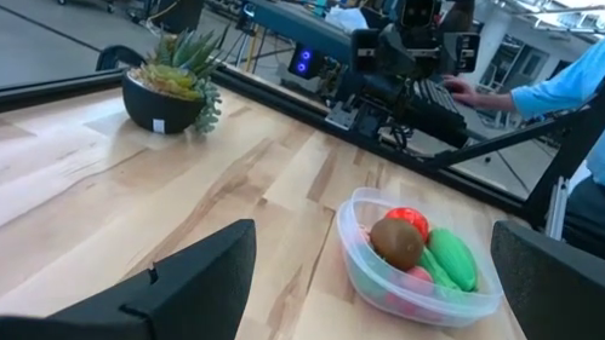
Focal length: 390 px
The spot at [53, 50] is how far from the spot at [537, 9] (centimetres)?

The distance is about 429.9 cm.

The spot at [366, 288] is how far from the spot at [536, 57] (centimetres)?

The distance is about 448.2 cm.

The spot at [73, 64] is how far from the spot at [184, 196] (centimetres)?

The distance is about 263.6 cm.

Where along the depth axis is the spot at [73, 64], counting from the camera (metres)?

Depth: 2.596 m.

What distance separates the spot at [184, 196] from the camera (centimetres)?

Estimated at 41.6 cm.

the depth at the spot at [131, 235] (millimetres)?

Estimated at 342 mm.

